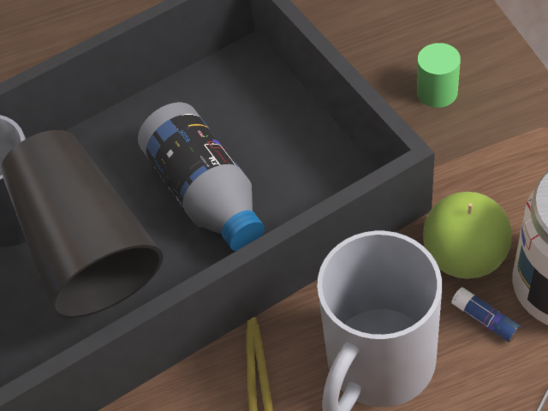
(1) The spot at pixel (x=438, y=138) from the bottle @ (x=200, y=173), distance?
Solution: 204 mm.
(2) The battery @ (x=485, y=314) is how far from the camera?
Solution: 685 mm.
(3) what is distance of the spot at pixel (x=426, y=265) to the camera
Solution: 619 mm.
(4) Ranking the spot at pixel (x=297, y=92) and the cup @ (x=76, y=226) by distance from the camera, which comes out farther?
Solution: The spot at pixel (x=297, y=92).
(5) Range to the cylinder @ (x=437, y=74)?
Solution: 779 mm.
(6) Estimate how far from the lens the bottle @ (x=200, y=173) is.
Solution: 728 mm.
(7) What's the range from the camera to the spot at pixel (x=96, y=37)?
Solution: 795 mm.
(8) Length of the straight line joining the cylinder @ (x=437, y=74) and the battery @ (x=485, y=314)?
Solution: 206 mm.
